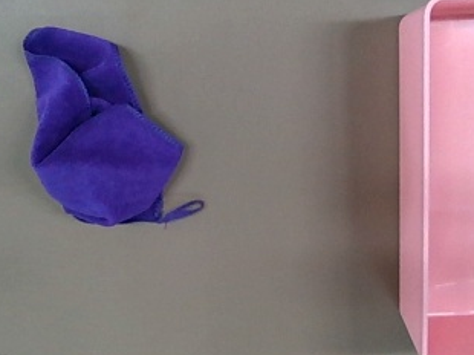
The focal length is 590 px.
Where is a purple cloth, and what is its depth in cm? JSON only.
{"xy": [95, 146], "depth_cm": 51.8}
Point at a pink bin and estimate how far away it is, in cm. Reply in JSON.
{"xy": [409, 187], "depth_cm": 53.4}
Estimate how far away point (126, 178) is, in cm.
53.0
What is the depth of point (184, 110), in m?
0.56
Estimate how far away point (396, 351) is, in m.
0.61
